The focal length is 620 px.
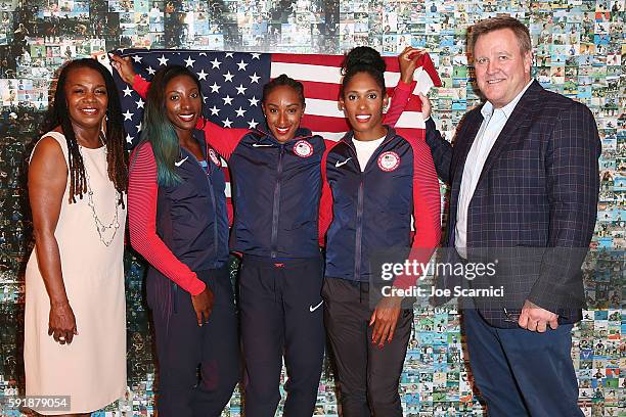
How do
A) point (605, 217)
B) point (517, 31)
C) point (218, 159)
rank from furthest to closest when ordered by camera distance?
point (605, 217) → point (218, 159) → point (517, 31)

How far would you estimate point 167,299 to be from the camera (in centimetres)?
256

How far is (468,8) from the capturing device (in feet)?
10.5

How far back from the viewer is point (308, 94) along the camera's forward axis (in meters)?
3.10

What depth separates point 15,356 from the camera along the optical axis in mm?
3318

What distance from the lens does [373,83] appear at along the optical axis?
255cm

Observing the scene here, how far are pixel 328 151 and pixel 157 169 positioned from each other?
723mm

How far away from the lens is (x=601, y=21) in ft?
10.6

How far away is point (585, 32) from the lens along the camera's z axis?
3.22m

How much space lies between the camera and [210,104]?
313 cm

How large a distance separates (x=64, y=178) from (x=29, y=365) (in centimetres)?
78

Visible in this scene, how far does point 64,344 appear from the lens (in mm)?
2426

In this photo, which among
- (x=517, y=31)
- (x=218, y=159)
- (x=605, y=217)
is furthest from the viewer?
(x=605, y=217)

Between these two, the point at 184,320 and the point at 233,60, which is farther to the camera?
the point at 233,60

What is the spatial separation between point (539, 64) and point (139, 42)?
2085mm

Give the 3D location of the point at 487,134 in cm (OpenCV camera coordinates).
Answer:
(69, -29, 243)

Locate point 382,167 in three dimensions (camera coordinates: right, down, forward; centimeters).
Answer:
(28, -17, 253)

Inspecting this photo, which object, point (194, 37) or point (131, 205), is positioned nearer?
point (131, 205)

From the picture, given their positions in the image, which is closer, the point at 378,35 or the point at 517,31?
the point at 517,31

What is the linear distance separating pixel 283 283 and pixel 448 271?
700 millimetres

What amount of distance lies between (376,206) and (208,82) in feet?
3.84

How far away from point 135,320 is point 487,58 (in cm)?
222

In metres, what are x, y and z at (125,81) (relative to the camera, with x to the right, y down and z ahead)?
(-0.93, -0.63, 3.06)
